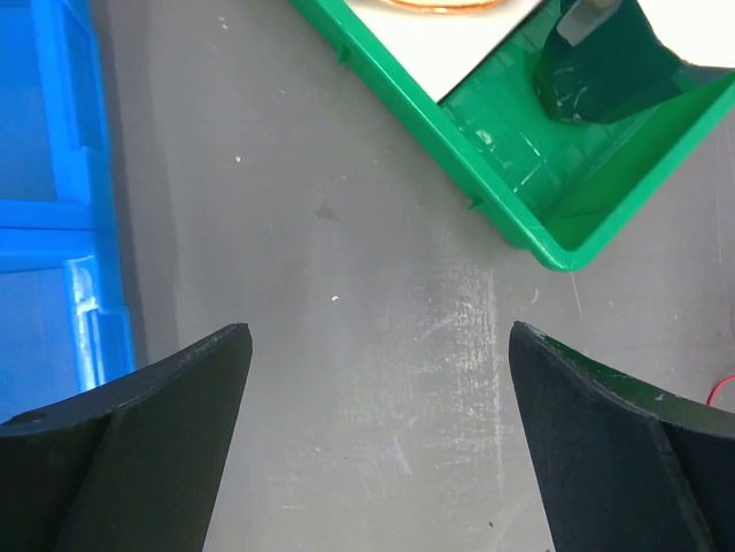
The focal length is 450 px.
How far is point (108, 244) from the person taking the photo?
23.2cm

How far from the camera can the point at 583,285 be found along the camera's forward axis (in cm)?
31.8

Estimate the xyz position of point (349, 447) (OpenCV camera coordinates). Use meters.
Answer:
(-0.015, 0.111, 0.291)

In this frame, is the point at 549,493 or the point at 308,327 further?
the point at 308,327

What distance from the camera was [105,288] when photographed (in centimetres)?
22.4

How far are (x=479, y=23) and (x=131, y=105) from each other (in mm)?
222

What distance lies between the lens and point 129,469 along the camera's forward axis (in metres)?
0.079

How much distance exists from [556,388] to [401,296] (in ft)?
0.628

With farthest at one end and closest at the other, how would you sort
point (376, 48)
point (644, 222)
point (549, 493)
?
point (644, 222) → point (376, 48) → point (549, 493)

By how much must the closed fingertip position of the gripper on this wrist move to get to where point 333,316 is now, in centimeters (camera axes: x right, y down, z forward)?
(-2.7, 0.7, 14.1)

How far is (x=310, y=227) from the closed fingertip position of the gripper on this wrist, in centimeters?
15.3

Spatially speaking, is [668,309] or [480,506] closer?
[480,506]

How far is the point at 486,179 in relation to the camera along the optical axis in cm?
24.1

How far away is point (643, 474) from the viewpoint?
0.238 ft

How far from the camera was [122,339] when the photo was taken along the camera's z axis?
0.238 metres

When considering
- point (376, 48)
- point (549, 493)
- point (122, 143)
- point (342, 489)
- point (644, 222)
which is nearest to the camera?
point (549, 493)

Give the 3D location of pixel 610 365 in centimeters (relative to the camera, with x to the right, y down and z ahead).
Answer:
(17.1, 6.4, 32.1)

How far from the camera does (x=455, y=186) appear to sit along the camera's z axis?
0.993 feet

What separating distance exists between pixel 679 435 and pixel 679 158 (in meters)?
0.257

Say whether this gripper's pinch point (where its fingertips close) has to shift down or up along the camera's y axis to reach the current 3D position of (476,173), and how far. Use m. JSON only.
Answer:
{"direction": "up", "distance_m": 0.075}

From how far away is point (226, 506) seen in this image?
0.279 m

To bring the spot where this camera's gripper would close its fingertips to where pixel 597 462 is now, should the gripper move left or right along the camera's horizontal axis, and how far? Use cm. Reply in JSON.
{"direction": "right", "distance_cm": 4.3}

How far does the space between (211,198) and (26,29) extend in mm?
139

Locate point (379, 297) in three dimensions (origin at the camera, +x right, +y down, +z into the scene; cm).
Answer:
(0.4, 1.3, 29.5)

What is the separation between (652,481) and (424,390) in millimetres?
233

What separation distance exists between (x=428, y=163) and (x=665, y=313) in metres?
0.208
